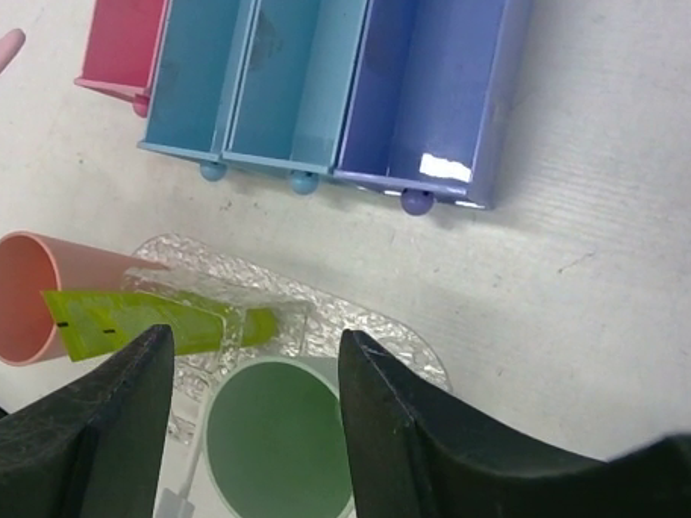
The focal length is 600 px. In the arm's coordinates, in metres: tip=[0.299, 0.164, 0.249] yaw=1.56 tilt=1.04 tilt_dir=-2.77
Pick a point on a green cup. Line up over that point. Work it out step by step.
Green cup: at (273, 427)
Going straight down, the gripper lands at: (476, 319)
Offset right in the picture ≈ -0.093 m
Offset up in the picture ≈ -0.061 m
Picture right, in the arm's axes = (cos(yaw), sin(yaw)) = (cos(1.56), sin(1.56)) = (0.011, 1.000)
Picture up, in the arm's axes = (-sin(yaw), cos(yaw)) = (-1.000, 0.011)
Move = offset right × picture right + offset up × picture up = -0.093 × (0.011, 1.000) + (-0.061) × (-1.000, 0.011) = (0.060, -0.094) m
Target = tip + move = (0.299, 0.164) + (0.060, -0.094) = (0.359, 0.070) m
Length of the move = √(0.060² + (-0.094)²) = 0.112 m
Already lined up (within 0.02 m)? 0.112 ≥ 0.02, so no
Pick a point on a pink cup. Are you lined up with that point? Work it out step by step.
Pink cup: at (28, 262)
Going straight down, the gripper lands at: (476, 319)
Offset right in the picture ≈ -0.284 m
Offset up in the picture ≈ 0.037 m
Picture right, in the arm's axes = (cos(yaw), sin(yaw)) = (cos(1.56), sin(1.56)) = (0.011, 1.000)
Picture up, in the arm's axes = (-sin(yaw), cos(yaw)) = (-1.000, 0.011)
Move = offset right × picture right + offset up × picture up = -0.284 × (0.011, 1.000) + 0.037 × (-1.000, 0.011) = (-0.040, -0.284) m
Target = tip + move = (0.299, 0.164) + (-0.040, -0.284) = (0.259, -0.120) m
Length of the move = √((-0.040)² + (-0.284)²) = 0.287 m
Lined up (within 0.02 m)? 0.287 ≥ 0.02, so no
